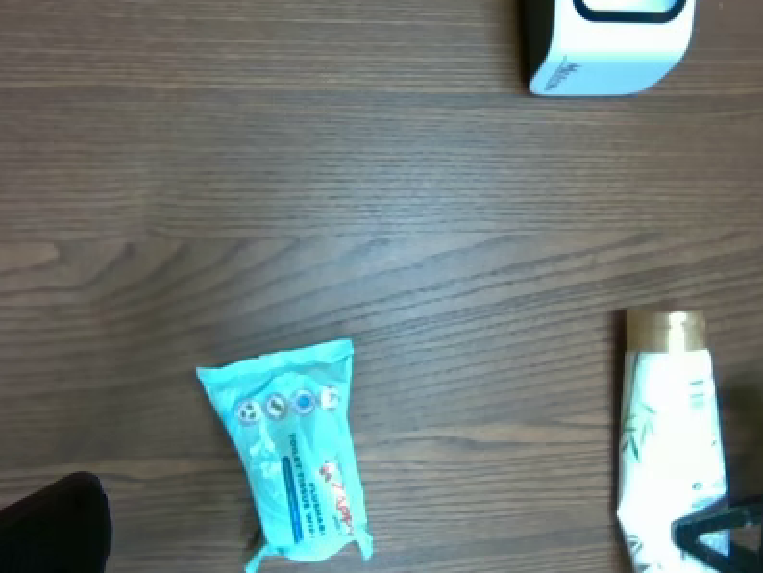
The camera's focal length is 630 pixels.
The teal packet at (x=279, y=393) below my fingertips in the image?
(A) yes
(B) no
(B) no
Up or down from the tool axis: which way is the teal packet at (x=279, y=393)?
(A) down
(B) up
(A) down
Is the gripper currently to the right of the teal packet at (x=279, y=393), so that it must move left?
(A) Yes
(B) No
(A) Yes
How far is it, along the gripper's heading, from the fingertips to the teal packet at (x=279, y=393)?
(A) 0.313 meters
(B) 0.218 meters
(B) 0.218 meters
